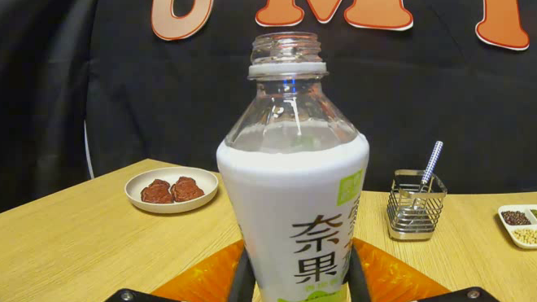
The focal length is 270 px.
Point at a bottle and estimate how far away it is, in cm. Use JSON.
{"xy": [293, 148], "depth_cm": 8.3}
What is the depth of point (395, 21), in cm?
47.2
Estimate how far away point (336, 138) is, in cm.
8.8
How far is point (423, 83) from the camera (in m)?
0.49
